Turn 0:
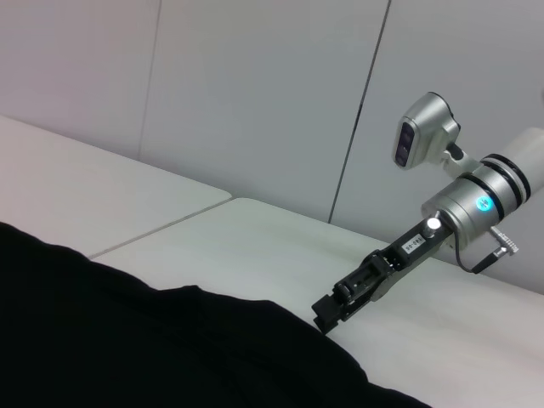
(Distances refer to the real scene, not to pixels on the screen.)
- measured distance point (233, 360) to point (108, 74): 0.712 m
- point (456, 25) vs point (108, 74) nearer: Point (456, 25)
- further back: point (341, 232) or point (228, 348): Point (341, 232)
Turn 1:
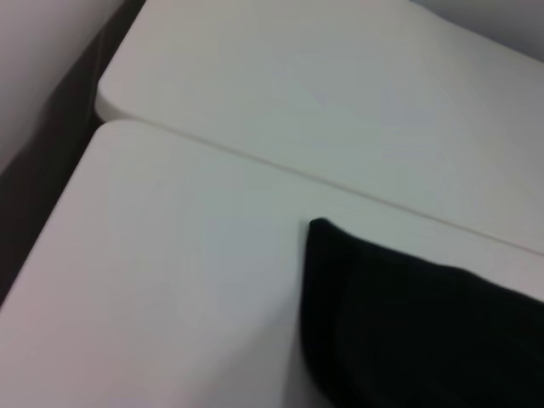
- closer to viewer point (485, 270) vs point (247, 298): Point (247, 298)
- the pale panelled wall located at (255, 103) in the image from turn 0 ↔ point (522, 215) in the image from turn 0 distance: 0.461 m
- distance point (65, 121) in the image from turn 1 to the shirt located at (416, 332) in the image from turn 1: 0.343 m
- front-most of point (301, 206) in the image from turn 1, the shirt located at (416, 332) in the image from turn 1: The shirt located at (416, 332) in the image from turn 1
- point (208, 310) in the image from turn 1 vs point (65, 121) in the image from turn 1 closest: Point (208, 310) in the image from turn 1
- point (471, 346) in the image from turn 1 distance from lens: 0.321 m
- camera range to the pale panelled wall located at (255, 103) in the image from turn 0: 0.893 m
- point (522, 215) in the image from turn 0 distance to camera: 0.794 m
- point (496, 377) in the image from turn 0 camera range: 0.500 m
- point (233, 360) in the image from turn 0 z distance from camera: 0.406 m
